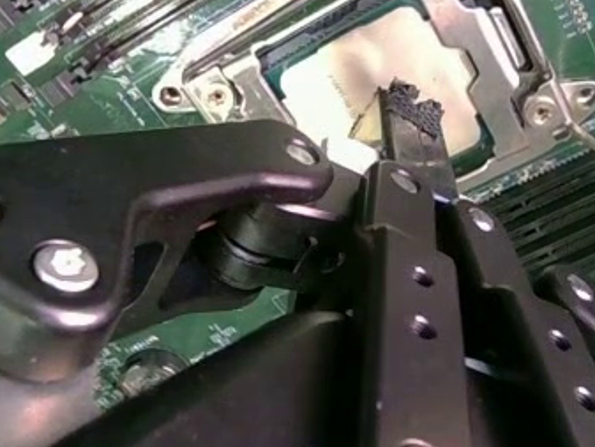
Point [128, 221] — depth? 8.3 cm
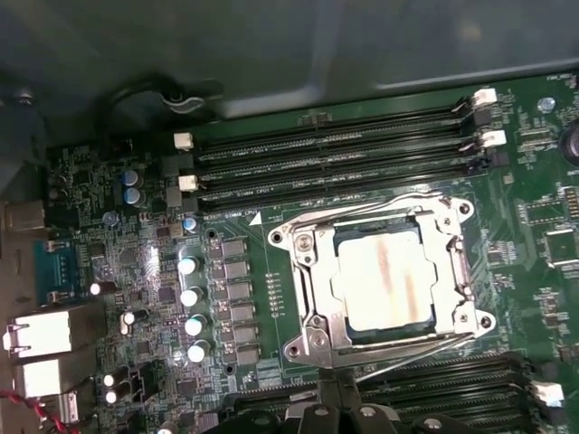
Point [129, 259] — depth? 17.5 cm
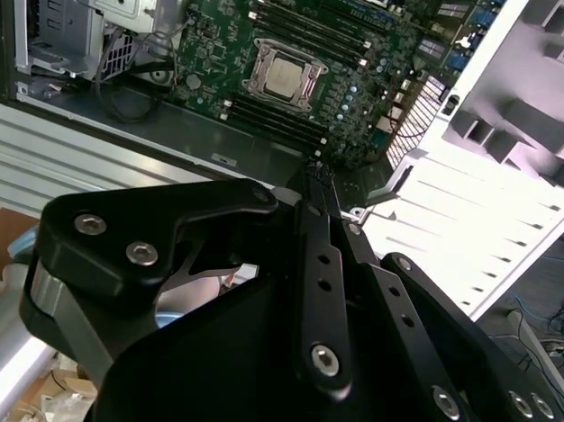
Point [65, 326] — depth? 7.5 cm
